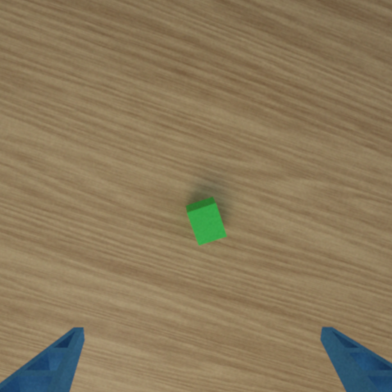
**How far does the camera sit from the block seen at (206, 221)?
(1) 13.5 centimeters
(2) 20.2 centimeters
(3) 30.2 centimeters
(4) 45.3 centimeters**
(2) 20.2 centimeters

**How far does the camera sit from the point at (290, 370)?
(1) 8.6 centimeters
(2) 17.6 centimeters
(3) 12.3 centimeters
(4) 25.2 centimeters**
(4) 25.2 centimeters

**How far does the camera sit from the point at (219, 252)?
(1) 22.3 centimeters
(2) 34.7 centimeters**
(1) 22.3 centimeters

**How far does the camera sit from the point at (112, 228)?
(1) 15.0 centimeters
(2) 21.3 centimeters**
(2) 21.3 centimeters

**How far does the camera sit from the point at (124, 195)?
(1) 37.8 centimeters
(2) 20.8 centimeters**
(2) 20.8 centimeters

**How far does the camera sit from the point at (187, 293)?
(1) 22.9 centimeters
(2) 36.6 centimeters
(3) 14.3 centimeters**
(1) 22.9 centimeters

